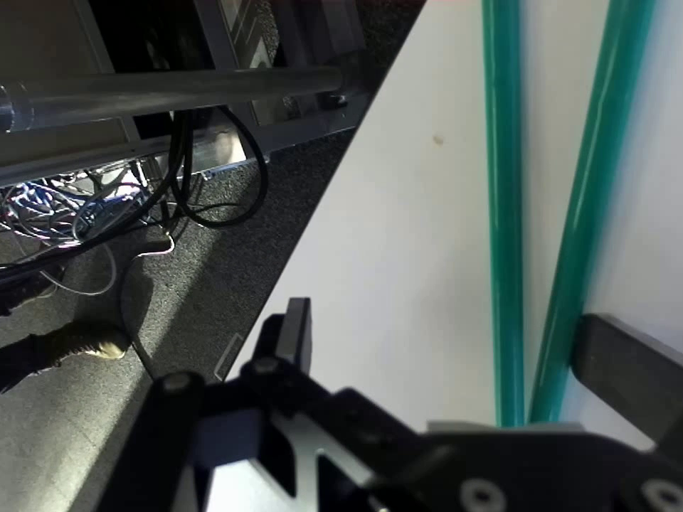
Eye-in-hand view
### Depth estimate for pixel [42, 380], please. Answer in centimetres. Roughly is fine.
203 cm

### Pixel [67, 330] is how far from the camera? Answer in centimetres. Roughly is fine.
166 cm

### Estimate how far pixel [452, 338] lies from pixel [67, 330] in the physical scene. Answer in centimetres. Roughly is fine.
180 cm

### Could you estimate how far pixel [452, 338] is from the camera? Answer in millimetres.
169 mm

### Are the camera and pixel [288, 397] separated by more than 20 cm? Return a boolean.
false

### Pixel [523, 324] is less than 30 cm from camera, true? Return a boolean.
true

